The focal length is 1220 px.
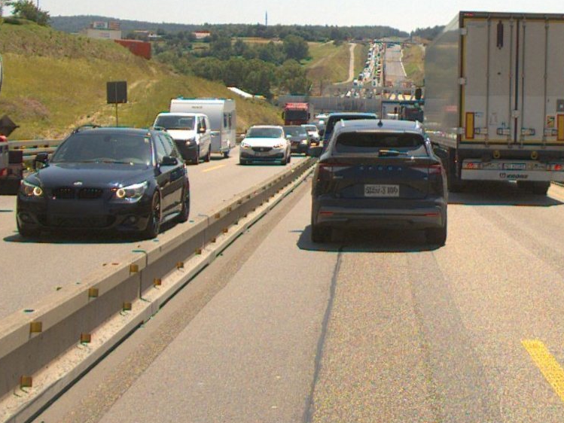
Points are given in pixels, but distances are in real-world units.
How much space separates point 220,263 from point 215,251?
0.86 ft

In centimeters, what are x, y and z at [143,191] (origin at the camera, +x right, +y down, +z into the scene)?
(-189, -27, 1697)

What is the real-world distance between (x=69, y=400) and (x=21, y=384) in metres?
0.54

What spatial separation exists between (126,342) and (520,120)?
18.6 meters

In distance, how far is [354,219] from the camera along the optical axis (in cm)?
1514

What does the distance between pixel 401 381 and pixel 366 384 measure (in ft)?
0.71

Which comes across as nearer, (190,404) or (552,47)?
(190,404)

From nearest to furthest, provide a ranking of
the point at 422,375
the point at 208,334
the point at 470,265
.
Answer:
the point at 422,375 < the point at 208,334 < the point at 470,265

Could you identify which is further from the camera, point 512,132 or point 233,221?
point 512,132

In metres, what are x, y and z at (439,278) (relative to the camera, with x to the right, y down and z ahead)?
(1.61, 0.65, 12.40)

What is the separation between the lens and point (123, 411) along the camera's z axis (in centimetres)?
671

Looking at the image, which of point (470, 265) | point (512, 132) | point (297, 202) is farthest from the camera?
point (512, 132)

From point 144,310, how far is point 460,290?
11.4 ft

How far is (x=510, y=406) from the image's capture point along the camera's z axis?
22.2ft

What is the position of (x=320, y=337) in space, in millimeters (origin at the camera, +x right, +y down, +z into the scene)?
(288, 887, 9079)

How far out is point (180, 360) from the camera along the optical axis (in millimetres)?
8073

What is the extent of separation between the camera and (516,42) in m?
26.0

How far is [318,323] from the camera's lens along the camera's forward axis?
9.72 m

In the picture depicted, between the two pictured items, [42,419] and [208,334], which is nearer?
[42,419]

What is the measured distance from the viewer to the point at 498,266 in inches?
536

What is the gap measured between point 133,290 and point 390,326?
6.44 ft

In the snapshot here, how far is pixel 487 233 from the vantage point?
17926 millimetres

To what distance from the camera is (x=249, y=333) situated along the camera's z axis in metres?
9.17
